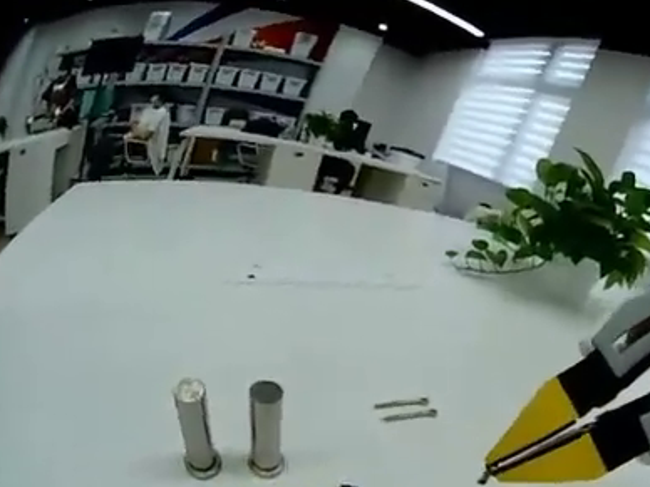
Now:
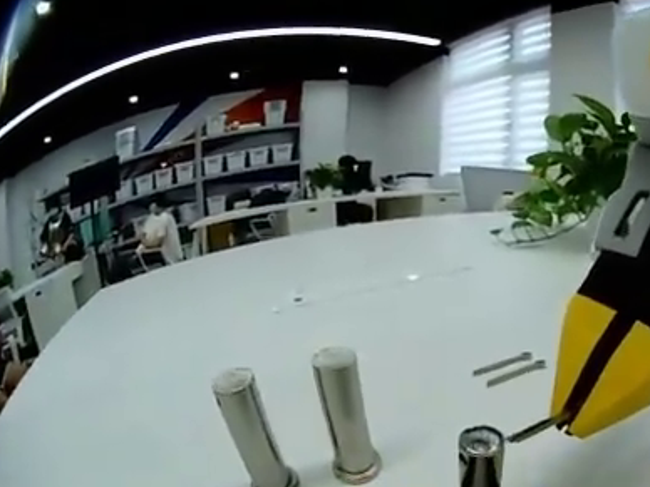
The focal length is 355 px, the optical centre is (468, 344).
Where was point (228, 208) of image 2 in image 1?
[223, 123]
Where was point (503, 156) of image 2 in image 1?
[497, 163]
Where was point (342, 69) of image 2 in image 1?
[382, 26]
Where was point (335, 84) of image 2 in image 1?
[370, 38]
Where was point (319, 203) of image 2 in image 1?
[307, 149]
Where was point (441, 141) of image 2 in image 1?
[445, 128]
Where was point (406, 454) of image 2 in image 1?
[306, 464]
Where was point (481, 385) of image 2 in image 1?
[378, 419]
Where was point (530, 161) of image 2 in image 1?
[509, 194]
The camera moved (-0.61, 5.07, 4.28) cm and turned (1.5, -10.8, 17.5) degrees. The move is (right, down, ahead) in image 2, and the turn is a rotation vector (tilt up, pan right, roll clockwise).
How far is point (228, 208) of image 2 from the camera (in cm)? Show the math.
Same point in image 1: (223, 123)
Lens distortion: too large to triangulate
Depth by eye ≈ 396.0 cm
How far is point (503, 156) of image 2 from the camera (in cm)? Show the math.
Same point in image 1: (497, 163)
Lens distortion: too large to triangulate
Depth by eye ≈ 339.4 cm
